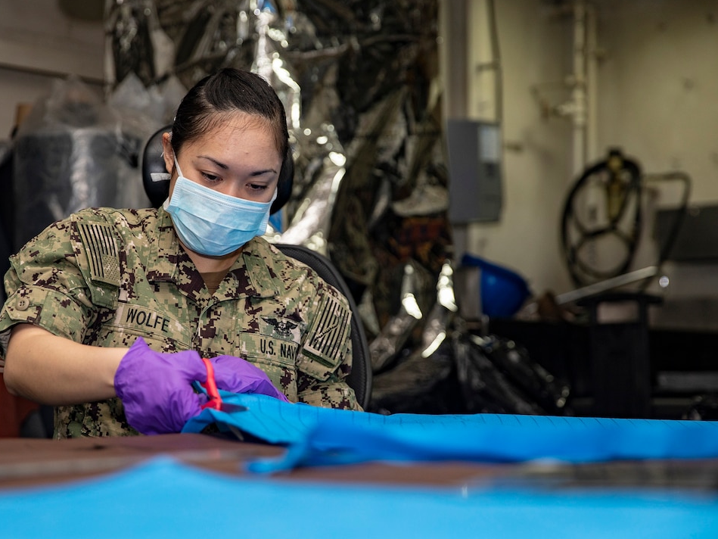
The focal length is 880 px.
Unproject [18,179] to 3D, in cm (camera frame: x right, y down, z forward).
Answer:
(-99, -26, 254)

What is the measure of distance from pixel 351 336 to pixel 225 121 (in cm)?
47

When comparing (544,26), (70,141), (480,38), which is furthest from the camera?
(544,26)

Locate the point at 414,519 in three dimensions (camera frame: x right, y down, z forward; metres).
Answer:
(0.03, 0.16, 0.55)

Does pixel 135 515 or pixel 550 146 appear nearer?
pixel 135 515

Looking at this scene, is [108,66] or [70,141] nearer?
[70,141]

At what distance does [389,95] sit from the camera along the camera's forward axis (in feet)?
9.67

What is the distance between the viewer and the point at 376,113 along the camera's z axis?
292cm

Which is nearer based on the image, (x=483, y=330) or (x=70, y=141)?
(x=70, y=141)

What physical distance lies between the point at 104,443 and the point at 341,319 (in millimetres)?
767

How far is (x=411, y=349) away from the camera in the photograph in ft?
9.72

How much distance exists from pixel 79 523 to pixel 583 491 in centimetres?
33

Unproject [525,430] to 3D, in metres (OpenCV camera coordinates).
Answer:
(0.15, 0.14, 0.78)

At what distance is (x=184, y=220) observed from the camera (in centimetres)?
146

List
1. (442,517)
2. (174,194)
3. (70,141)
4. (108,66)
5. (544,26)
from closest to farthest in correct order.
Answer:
(442,517)
(174,194)
(70,141)
(108,66)
(544,26)

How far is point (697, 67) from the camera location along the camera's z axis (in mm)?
5721

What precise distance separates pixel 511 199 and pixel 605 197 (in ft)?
2.34

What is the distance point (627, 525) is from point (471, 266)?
302cm

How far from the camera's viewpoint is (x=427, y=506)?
56cm

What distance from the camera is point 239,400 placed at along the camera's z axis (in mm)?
1058

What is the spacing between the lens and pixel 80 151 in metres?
2.47

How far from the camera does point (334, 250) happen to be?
9.31ft

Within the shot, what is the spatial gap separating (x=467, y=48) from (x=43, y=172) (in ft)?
9.20
